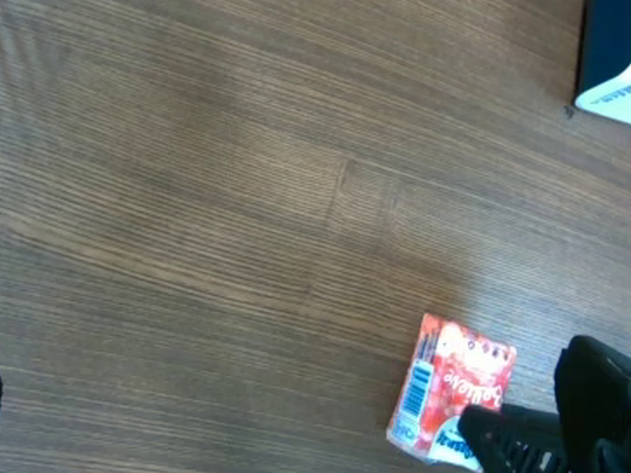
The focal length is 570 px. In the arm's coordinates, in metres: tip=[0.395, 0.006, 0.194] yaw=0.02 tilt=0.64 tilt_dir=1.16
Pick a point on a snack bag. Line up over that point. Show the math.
Snack bag: at (458, 376)
Going straight down, the gripper lands at: (158, 278)
Error right in the image ≈ 0.163 m
Error up in the image ≈ -0.054 m
Image right, in the arm's axes = (cos(yaw), sin(yaw)) = (cos(0.02), sin(0.02)) = (1.000, 0.020)
Image up, in the arm's axes = (-sin(yaw), cos(yaw)) = (-0.020, 1.000)
Move = error right · image right + error up · image up = 0.163 · (1.000, 0.020) + (-0.054) · (-0.020, 1.000) = (0.164, -0.051) m
New position = tip + move = (0.395, 0.006) + (0.164, -0.051) = (0.559, -0.045) m
Length of the move = √(0.164² + (-0.051)²) = 0.172 m
Lined up before moving (within 0.02 m)? 0.172 ≥ 0.02, so no
